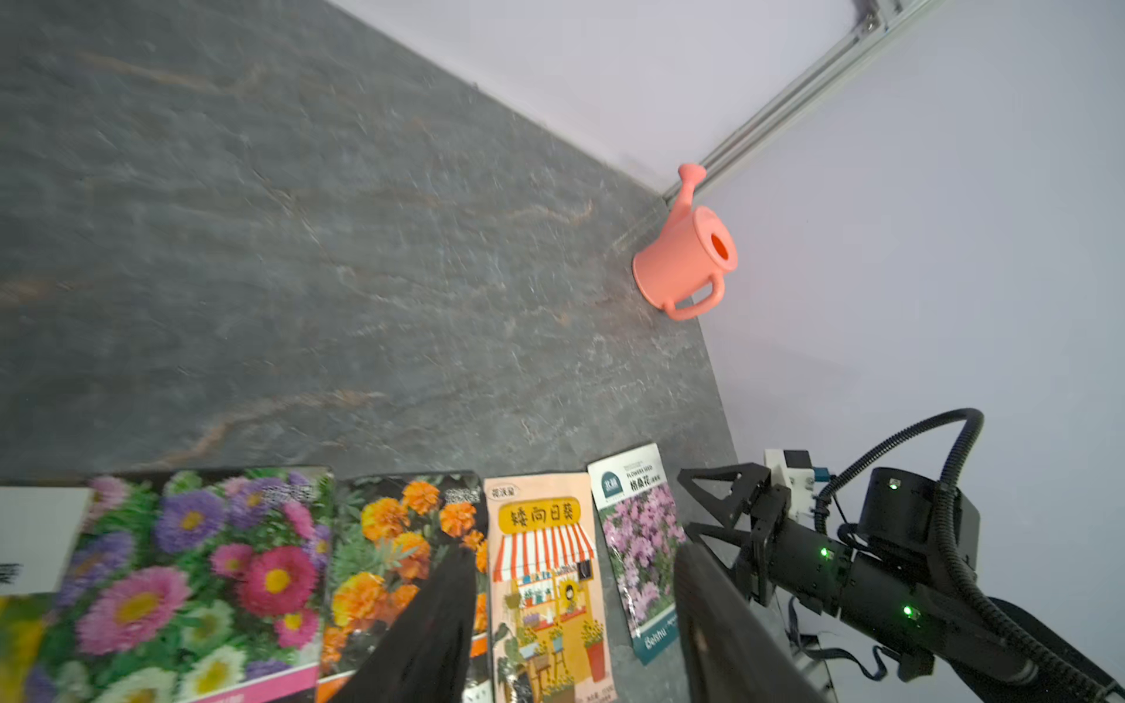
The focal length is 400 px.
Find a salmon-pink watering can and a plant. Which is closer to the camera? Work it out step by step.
Salmon-pink watering can: pixel (689, 257), depth: about 53.2 cm
Plant: pixel (591, 628), depth: about 34.4 cm
Compare the depths: 34.4 < 53.2
Closer: plant
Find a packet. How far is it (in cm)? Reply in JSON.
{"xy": [634, 501], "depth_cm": 43.1}
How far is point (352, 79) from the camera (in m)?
0.396
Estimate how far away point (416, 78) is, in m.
0.458
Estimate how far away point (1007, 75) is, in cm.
46.9
